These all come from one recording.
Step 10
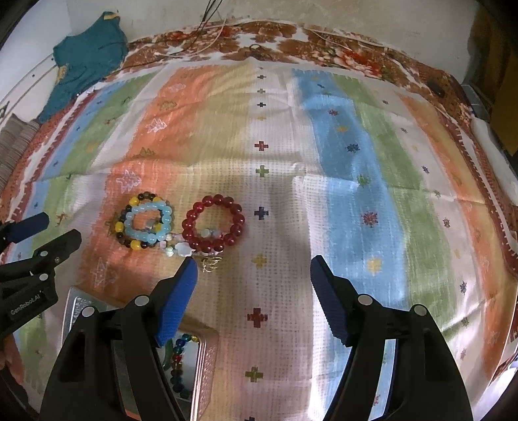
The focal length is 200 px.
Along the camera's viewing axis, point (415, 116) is thirty-eight centimetres out.
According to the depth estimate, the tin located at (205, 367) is fourteen centimetres from the camera.
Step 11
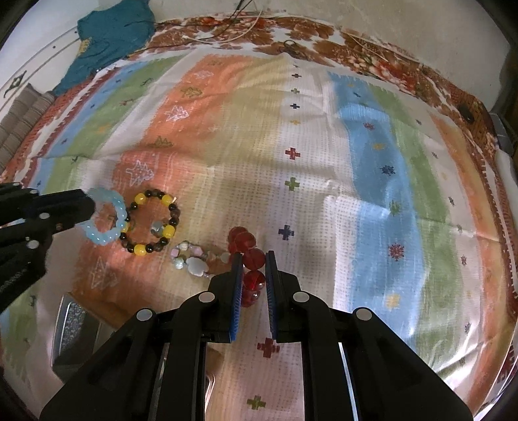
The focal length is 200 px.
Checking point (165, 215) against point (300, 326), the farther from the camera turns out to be point (165, 215).
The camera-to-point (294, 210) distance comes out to twenty-one centimetres.
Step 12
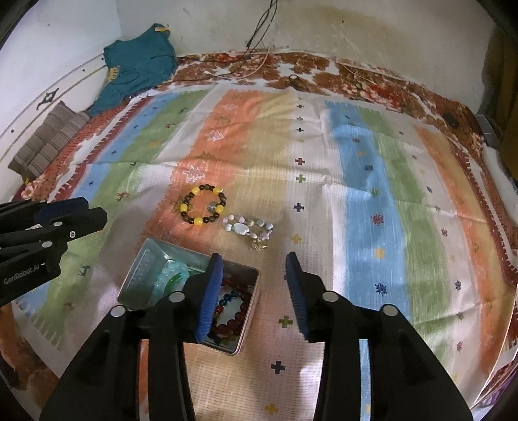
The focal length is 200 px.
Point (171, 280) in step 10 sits nine centimetres from the camera.
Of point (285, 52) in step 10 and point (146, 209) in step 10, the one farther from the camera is point (285, 52) in step 10.
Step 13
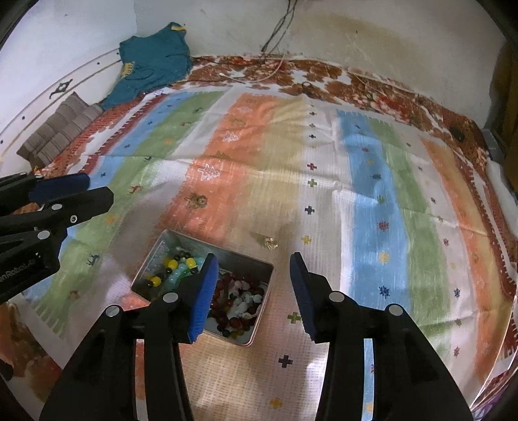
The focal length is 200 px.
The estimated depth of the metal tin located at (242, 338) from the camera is twenty-one centimetres.
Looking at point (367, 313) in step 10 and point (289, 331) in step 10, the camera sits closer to point (367, 313) in step 10.
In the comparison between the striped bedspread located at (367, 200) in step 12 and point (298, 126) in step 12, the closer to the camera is the striped bedspread located at (367, 200) in step 12.
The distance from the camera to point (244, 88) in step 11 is thirty-two centimetres.
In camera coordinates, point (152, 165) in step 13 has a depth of thirty-six centimetres.
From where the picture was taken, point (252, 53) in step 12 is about seventy-three centimetres away.
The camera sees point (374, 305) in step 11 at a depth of seventeen centimetres.
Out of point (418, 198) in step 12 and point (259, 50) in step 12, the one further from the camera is point (259, 50) in step 12.
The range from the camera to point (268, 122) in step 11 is twenty-seven centimetres.
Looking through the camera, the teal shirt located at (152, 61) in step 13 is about sixty-six centimetres away.
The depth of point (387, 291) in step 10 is nineteen centimetres.
